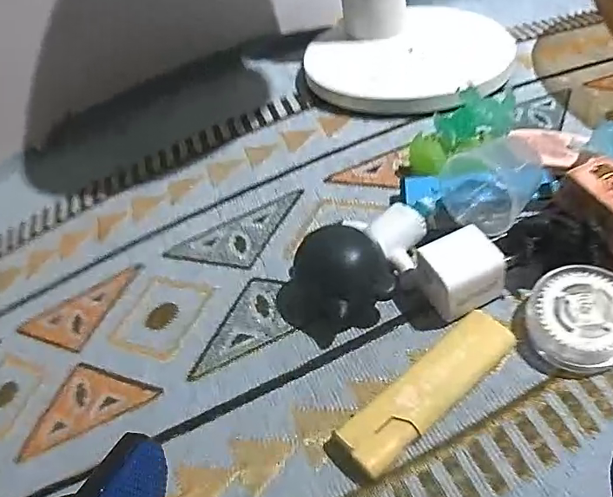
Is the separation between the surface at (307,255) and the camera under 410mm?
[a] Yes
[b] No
[a]
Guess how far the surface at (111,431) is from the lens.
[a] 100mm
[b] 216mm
[b]
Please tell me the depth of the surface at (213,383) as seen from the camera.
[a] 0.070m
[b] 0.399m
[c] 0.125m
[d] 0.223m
[d]
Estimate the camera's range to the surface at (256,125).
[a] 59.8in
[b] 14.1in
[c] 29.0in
[b]
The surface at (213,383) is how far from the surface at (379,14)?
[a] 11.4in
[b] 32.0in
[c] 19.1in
[a]
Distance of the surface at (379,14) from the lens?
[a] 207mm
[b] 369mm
[b]
